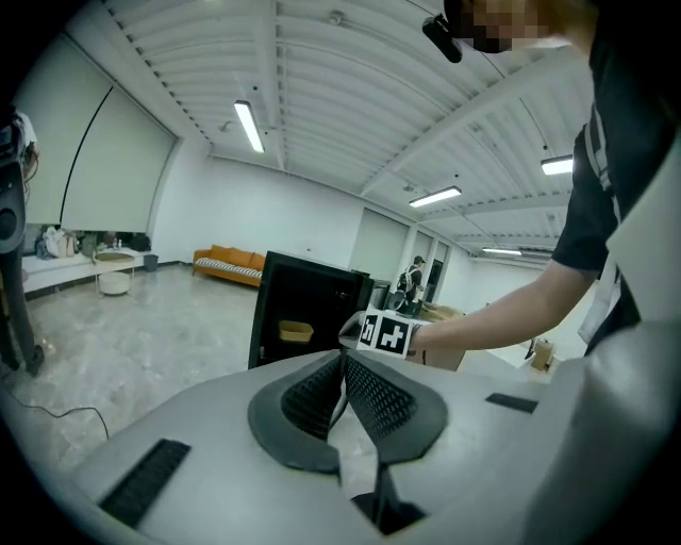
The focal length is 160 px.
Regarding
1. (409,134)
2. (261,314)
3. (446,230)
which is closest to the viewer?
(261,314)

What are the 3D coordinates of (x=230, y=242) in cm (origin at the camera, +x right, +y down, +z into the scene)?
(-262.8, -69.5, 330.3)

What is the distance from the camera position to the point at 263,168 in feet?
10.811

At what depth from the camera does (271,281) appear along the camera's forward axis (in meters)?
0.566

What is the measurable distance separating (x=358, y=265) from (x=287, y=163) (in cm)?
315.0

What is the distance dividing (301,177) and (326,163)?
2.649 feet

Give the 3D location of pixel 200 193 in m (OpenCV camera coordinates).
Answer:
(-3.390, -1.883, 2.875)

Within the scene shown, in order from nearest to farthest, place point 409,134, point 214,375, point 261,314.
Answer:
point 261,314, point 214,375, point 409,134

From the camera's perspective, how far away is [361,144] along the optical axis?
2301mm

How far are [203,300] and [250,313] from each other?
773mm

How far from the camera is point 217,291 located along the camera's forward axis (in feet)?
8.130

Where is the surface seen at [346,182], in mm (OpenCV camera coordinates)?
(107, -2300, 3824)

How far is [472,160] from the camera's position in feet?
5.686

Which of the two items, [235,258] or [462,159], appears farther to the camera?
[235,258]

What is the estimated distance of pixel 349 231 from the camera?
4130 mm

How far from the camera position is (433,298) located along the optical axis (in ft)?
17.029

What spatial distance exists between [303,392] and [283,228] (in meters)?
3.989

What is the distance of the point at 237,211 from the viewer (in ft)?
10.698

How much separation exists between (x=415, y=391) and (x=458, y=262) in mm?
6624

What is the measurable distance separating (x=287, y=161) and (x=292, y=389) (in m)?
4.310

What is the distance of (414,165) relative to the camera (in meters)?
2.423

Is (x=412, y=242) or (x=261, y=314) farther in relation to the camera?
(x=412, y=242)

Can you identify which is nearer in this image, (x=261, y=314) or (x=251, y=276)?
(x=261, y=314)
